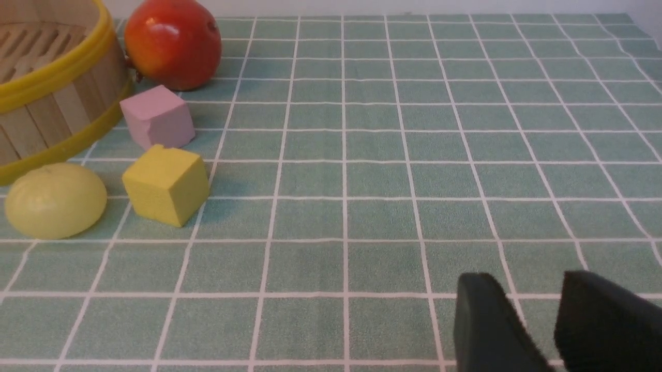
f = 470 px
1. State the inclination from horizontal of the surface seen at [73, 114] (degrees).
88
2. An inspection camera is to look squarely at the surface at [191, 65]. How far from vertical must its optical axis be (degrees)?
79
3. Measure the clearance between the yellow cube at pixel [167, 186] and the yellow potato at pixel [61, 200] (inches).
0.6
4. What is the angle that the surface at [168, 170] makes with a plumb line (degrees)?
89
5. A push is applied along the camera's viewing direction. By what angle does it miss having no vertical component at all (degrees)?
43
